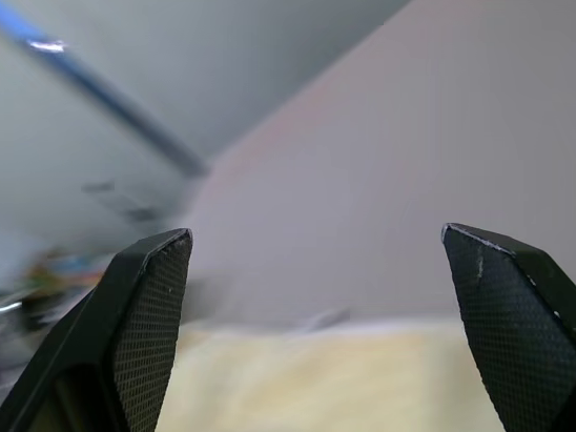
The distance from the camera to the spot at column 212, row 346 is 0.344 m.
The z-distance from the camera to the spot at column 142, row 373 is 0.068 m.
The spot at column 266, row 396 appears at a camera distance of 0.256 m.
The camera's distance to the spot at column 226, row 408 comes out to 0.279 m.
